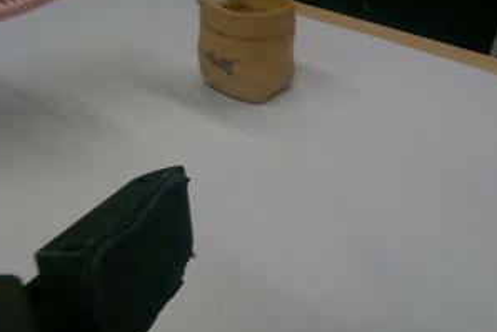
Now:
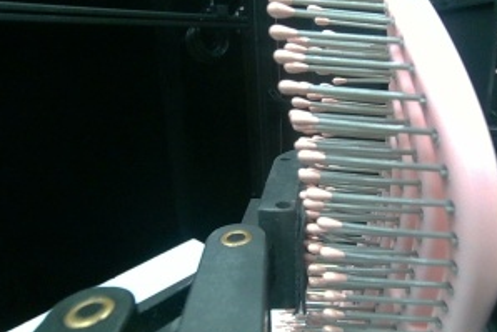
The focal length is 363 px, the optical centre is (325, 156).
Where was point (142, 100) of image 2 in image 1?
out of view
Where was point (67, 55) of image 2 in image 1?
out of view
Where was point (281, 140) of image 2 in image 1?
out of view
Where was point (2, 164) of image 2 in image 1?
out of view
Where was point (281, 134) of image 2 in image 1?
out of view
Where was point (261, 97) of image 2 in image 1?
out of view
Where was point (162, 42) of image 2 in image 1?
out of view
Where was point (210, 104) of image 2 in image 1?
out of view
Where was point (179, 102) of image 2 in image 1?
out of view
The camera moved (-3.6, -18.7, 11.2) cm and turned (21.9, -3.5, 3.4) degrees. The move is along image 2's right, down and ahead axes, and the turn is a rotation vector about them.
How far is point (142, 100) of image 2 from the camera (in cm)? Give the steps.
Match in image 1: out of view, so can't triangulate
Depth by eye ≈ 115.7 cm
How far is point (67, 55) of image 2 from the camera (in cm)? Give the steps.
Match in image 1: out of view, so can't triangulate
Depth by eye ≈ 96.8 cm
